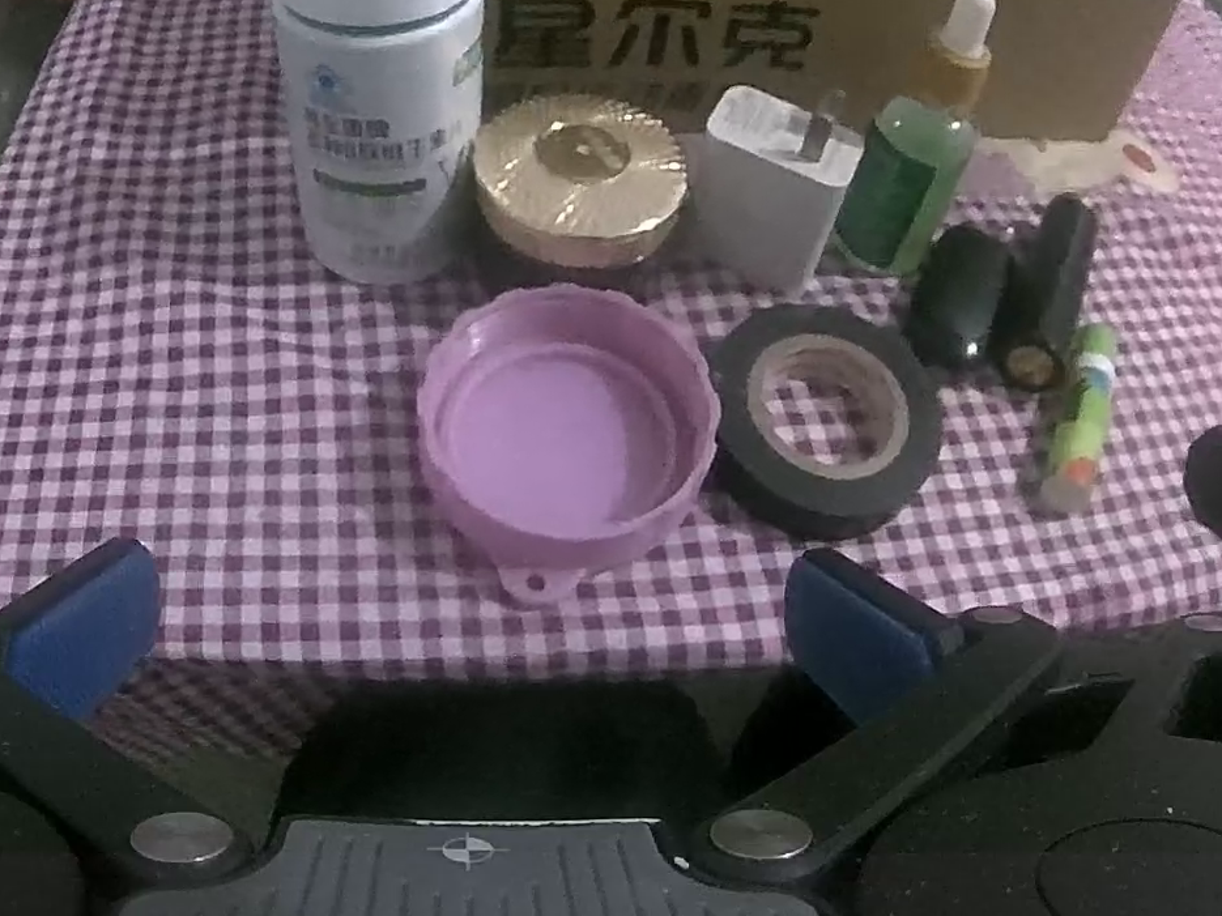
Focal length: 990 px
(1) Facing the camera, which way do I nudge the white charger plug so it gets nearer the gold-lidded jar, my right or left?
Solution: right
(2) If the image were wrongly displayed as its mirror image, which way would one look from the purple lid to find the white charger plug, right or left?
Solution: left
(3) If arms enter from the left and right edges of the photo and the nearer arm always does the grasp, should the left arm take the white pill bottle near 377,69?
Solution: yes
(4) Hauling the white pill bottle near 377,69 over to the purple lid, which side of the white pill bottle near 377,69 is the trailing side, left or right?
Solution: left
